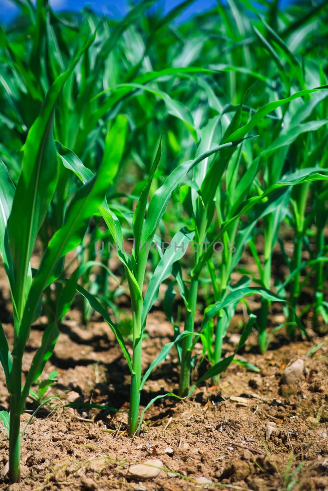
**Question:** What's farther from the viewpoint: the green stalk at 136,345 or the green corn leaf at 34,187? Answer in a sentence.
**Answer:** That's the green stalk.

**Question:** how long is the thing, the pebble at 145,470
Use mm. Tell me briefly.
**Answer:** Around 54 mm long.

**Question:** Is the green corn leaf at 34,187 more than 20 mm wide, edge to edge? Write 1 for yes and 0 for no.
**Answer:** 1

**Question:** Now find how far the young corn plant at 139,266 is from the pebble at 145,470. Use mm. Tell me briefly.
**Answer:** approx 300 mm

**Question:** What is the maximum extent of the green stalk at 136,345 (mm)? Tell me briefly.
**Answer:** Roughly 286 mm at its longest.

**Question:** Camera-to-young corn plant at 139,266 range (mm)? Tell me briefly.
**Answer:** 759 mm, roughly.

